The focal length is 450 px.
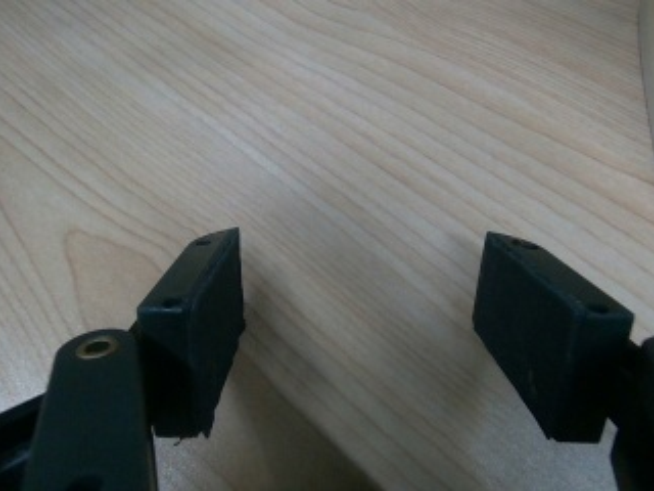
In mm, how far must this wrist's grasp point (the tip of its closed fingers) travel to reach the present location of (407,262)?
16

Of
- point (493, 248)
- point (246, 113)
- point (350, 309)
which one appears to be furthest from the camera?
point (246, 113)

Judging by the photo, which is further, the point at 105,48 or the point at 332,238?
the point at 105,48

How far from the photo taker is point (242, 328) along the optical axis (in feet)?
0.342

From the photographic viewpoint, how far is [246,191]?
0.126 metres

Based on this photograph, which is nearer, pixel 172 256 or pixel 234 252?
pixel 234 252

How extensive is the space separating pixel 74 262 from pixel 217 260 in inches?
2.23

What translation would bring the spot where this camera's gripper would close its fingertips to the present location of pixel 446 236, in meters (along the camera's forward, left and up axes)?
(0.009, -0.026, 0.009)

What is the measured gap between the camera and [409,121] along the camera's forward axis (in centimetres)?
14.2

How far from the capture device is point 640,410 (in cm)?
6.3

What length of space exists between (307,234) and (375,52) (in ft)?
0.263

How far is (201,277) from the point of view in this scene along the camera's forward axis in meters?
0.073

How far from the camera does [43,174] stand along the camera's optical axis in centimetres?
12.6

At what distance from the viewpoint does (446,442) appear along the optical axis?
9.5 centimetres

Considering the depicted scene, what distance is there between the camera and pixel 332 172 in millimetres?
131

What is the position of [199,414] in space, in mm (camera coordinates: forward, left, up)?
(68, 20, -26)

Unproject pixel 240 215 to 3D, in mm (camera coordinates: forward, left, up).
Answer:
(122, 24, 8)

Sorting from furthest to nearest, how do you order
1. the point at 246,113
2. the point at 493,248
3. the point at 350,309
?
the point at 246,113 → the point at 350,309 → the point at 493,248

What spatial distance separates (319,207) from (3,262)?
84 mm

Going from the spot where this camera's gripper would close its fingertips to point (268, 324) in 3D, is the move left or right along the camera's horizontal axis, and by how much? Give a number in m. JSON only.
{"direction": "left", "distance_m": 0.020}

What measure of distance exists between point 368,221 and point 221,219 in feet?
0.132

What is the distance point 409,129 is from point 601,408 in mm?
96

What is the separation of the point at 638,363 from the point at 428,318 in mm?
49

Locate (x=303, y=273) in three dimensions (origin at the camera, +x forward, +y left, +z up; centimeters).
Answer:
(11.4, 0.6, -0.7)

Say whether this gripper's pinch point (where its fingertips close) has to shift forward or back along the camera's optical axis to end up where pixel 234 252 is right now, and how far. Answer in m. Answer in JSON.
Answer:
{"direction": "back", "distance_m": 0.025}

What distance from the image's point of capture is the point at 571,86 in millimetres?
154
